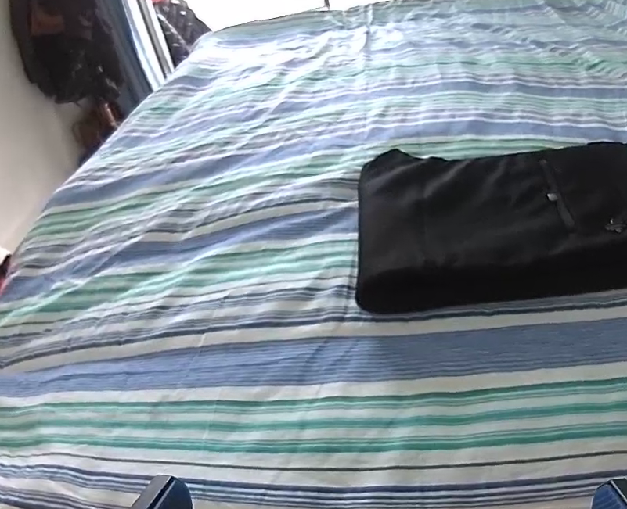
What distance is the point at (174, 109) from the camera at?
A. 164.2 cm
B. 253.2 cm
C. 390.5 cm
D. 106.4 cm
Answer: D. 106.4 cm
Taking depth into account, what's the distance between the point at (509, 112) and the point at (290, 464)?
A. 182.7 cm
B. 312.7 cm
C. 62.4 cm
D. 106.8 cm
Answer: C. 62.4 cm
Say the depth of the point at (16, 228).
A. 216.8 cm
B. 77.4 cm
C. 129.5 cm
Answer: A. 216.8 cm
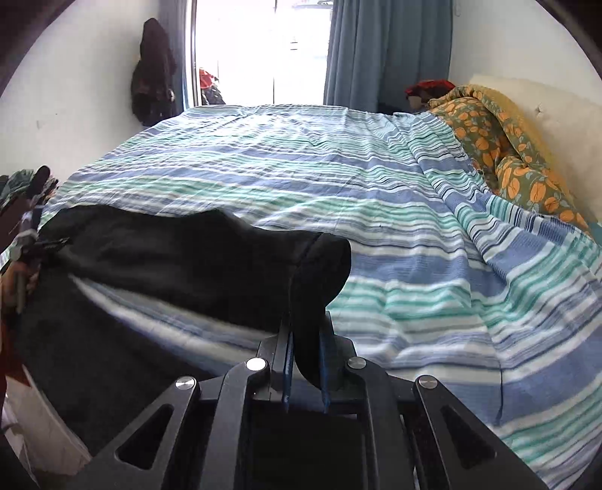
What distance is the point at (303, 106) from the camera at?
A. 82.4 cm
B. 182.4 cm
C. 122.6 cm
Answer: C. 122.6 cm
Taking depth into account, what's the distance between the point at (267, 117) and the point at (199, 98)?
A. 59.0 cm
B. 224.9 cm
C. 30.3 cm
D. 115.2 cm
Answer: B. 224.9 cm
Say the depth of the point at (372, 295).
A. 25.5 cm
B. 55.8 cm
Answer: A. 25.5 cm
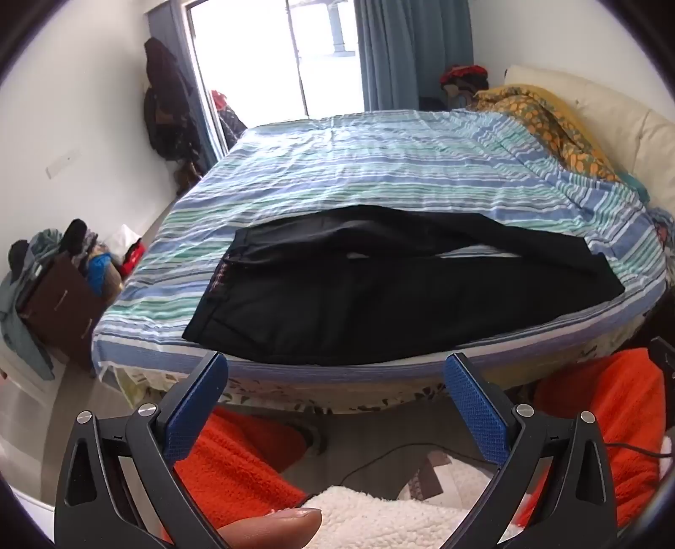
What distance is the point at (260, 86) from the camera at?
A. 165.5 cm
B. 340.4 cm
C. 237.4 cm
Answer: C. 237.4 cm
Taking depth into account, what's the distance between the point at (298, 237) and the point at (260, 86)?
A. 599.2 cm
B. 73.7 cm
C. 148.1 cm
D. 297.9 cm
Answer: D. 297.9 cm
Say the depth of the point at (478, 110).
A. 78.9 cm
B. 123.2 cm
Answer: B. 123.2 cm
